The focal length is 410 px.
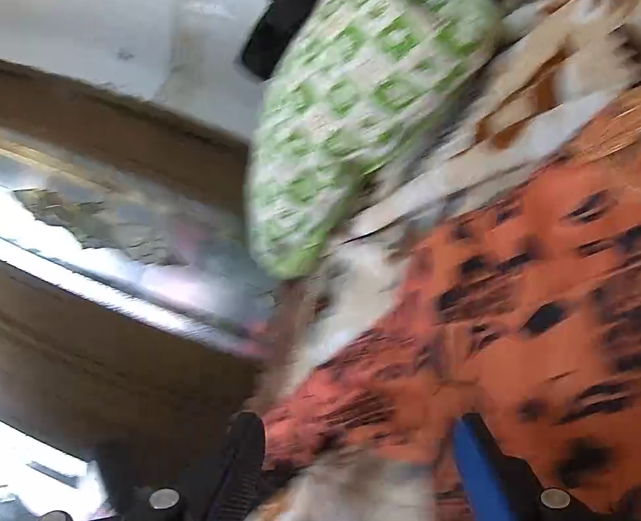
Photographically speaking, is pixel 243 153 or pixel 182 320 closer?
pixel 182 320

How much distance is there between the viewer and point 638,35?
175 millimetres

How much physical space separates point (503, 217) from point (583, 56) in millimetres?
149

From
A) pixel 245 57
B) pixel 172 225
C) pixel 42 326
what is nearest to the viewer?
pixel 245 57

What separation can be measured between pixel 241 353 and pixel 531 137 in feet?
3.045

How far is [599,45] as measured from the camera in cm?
21.4

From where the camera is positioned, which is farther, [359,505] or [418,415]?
[359,505]

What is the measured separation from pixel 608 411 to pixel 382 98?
354mm

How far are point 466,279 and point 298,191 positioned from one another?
321 millimetres

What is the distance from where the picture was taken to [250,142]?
3.872 feet

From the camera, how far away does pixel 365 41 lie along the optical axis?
14.46 inches

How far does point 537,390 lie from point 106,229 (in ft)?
3.626

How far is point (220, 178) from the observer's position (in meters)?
1.149

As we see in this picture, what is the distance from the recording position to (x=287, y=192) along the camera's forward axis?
53.6cm

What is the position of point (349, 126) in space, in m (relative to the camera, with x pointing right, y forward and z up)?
(0.030, 0.432, 0.149)

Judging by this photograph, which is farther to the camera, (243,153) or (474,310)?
(243,153)

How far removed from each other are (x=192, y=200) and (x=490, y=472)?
1.130 meters

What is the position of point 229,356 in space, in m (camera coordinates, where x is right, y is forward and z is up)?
(-0.240, 1.022, -0.246)

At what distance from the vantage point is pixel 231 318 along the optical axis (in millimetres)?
1064

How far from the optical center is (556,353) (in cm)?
16.0

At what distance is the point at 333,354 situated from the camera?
464 millimetres

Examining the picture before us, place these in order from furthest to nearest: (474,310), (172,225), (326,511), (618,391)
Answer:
(172,225) → (326,511) → (474,310) → (618,391)

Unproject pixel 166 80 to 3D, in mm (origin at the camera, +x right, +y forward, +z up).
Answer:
(-491, 1134, 578)
